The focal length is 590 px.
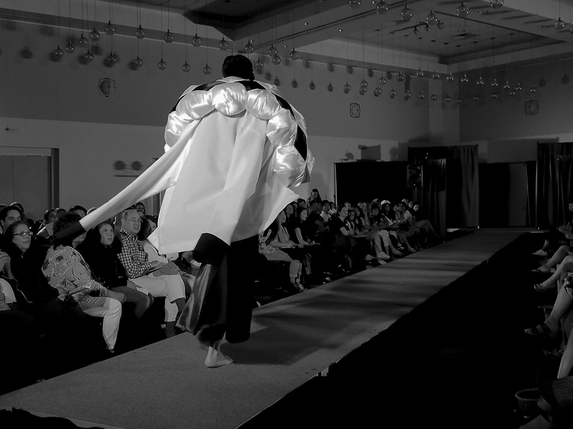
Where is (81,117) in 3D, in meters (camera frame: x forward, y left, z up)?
(9.69, 3.38, 1.61)

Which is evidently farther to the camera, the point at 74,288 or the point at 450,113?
the point at 450,113

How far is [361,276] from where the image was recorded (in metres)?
6.12

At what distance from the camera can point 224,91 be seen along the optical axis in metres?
2.70

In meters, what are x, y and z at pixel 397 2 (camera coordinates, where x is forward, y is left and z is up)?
(9.04, -1.69, 3.22)

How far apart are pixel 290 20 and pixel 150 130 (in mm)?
3094

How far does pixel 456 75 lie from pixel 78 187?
9.52 m

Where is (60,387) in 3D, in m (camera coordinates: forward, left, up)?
(2.47, 0.95, -0.73)

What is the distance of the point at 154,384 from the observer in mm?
2526

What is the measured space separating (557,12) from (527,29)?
0.63m

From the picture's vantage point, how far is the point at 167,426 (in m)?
2.08

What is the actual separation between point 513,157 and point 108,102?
9.43 metres

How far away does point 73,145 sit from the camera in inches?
378

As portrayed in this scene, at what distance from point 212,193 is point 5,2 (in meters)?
7.35

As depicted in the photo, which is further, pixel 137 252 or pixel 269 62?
pixel 269 62

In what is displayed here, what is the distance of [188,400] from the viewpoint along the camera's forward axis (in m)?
2.32

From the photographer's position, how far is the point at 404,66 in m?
13.7

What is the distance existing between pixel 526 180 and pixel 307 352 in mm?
12697

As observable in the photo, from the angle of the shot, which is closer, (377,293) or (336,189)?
(377,293)

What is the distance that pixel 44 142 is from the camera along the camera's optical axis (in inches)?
367

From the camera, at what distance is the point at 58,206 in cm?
954

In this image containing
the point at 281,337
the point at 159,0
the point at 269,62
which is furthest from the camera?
the point at 269,62

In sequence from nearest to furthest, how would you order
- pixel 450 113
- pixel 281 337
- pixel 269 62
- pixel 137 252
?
pixel 281 337
pixel 137 252
pixel 269 62
pixel 450 113
